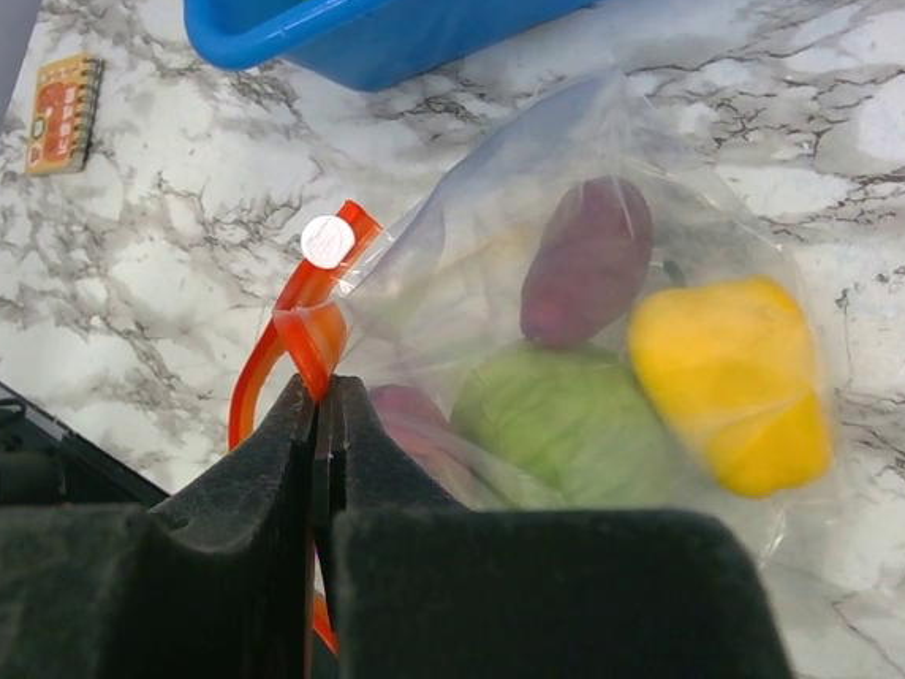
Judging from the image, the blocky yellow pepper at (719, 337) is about 9 centimetres long.
